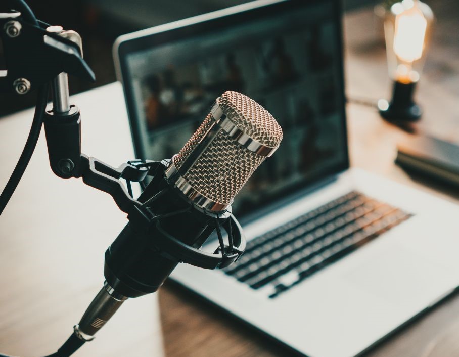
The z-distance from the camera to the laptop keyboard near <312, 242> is 93.8 centimetres.
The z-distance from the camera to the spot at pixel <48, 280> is 90.7 centimetres.
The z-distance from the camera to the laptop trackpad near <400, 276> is 87.2 centimetres.
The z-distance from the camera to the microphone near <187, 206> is 59.5 centimetres.
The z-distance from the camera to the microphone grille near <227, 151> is 57.8 centimetres.
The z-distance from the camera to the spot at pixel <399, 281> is 86.4 centimetres.
